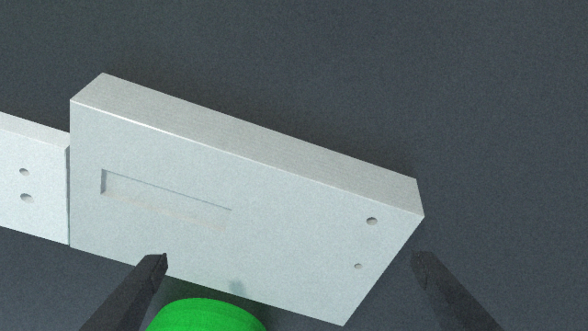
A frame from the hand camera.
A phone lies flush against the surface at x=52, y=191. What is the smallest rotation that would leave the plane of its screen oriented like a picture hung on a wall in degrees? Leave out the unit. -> 90
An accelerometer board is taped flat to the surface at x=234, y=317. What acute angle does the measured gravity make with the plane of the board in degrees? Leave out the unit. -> 12
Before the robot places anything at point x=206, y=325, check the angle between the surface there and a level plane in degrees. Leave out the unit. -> 81
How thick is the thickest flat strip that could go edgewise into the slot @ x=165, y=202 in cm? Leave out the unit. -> 2
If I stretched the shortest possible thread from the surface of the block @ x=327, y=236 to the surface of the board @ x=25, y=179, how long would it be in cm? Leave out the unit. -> 1
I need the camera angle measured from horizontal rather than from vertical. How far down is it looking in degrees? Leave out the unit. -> 54
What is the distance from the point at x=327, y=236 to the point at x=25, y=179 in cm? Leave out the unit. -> 17
